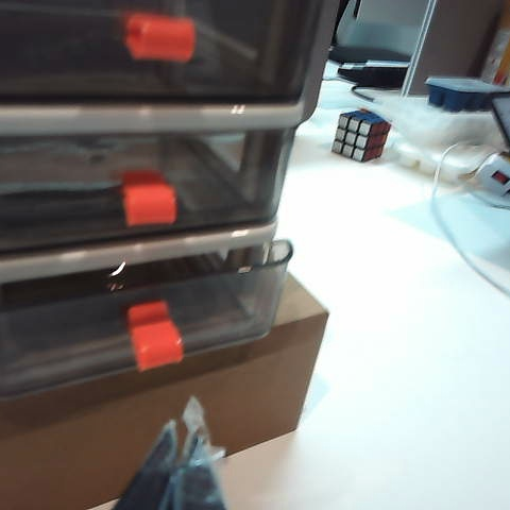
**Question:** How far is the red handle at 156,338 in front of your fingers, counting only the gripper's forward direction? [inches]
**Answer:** 3.2 in

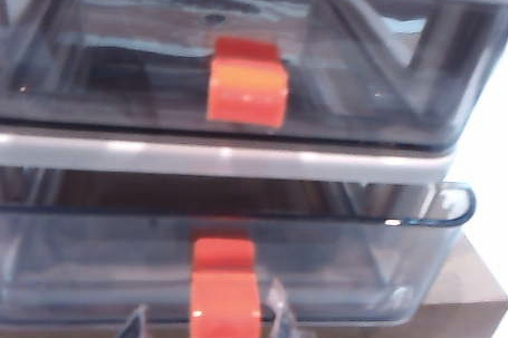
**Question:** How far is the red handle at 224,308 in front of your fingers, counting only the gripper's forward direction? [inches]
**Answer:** 0.8 in

